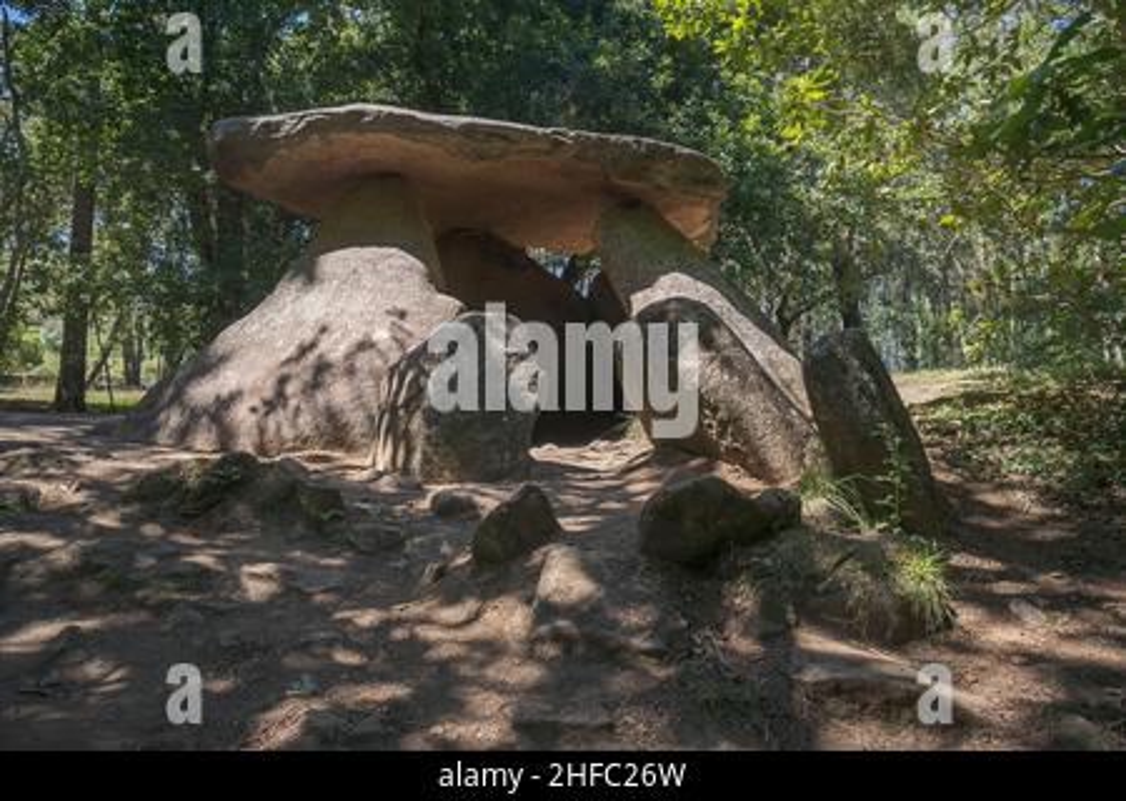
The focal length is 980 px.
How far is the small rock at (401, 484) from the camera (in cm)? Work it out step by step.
Edge pixels: (375, 482), (423, 486)
Actual span ≈ 29.2 cm
Span in pixels = √((423 - 375)² + (486 - 482)²) = 48 px
Depth = focal length × actual span / span in pixels = 980 × 29.2 / 48 = 596.2 cm
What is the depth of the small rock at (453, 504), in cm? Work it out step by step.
Edge pixels: (429, 504), (478, 504)
Actual span ≈ 26.9 cm
Span in pixels = 478 - 429 = 49 px
Depth = focal length × actual span / span in pixels = 980 × 26.9 / 49 = 538.0 cm
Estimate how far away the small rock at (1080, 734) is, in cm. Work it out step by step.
Edge pixels: (1052, 740), (1109, 743)
Actual span ≈ 17.6 cm
Span in pixels = √((1109 - 1052)² + (743 - 740)²) = 57 px
Depth = focal length × actual span / span in pixels = 980 × 17.6 / 57 = 302.6 cm
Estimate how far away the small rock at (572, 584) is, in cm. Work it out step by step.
Edge pixels: (567, 546), (567, 621)
Actual span ≈ 29.1 cm
Span in pixels = 621 - 546 = 75 px
Depth = focal length × actual span / span in pixels = 980 × 29.1 / 75 = 380.2 cm
